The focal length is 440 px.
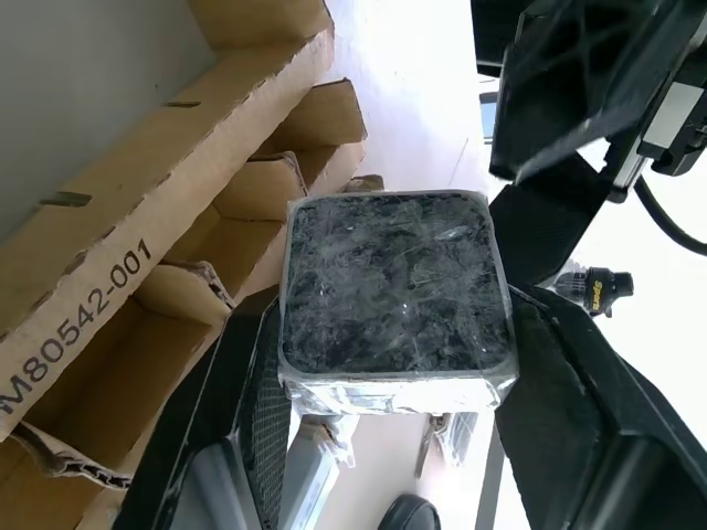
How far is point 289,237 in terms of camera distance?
8.8cm

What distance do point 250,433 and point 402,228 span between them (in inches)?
1.86

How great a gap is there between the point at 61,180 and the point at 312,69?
0.295 feet

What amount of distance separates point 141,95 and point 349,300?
0.11 meters

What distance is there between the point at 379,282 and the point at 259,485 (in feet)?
0.13

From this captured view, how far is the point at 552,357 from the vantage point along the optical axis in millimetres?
67

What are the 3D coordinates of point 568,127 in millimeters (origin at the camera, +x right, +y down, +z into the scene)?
(38, -23, 75)

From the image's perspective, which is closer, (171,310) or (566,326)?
(566,326)

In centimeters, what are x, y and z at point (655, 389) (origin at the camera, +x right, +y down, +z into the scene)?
(4.4, 1.8, 6.1)

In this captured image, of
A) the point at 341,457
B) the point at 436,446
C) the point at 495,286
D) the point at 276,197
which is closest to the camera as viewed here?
the point at 495,286

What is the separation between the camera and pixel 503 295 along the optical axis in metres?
0.08

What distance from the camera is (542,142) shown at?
7.7 centimetres

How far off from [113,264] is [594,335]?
9.6cm

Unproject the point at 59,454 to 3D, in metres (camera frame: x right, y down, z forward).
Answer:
(-0.057, 0.038, 0.086)

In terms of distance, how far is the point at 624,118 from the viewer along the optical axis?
80 mm

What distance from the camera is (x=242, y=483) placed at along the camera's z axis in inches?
2.40

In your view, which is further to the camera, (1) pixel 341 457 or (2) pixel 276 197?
(1) pixel 341 457

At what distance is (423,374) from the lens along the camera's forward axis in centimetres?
7.0

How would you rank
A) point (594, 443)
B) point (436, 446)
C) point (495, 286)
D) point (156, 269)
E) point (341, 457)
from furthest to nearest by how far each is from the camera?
point (436, 446) → point (341, 457) → point (156, 269) → point (495, 286) → point (594, 443)

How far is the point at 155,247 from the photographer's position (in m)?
0.11

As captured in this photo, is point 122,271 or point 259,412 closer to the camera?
point 259,412

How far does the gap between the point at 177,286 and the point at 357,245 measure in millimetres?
56

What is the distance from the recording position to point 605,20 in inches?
3.05
